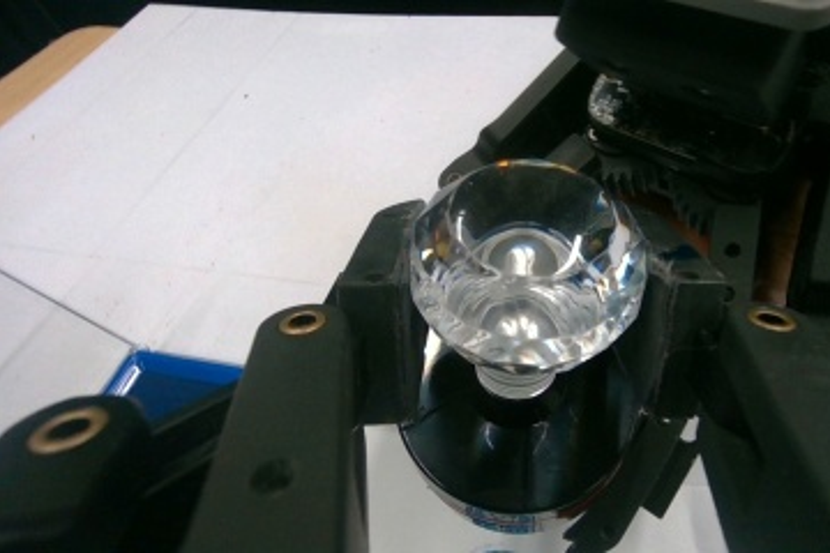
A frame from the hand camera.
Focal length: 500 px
Before the grasp: does the round crystal knob at [515, 319] fit within a 0.7 in grip aperture?
Nope

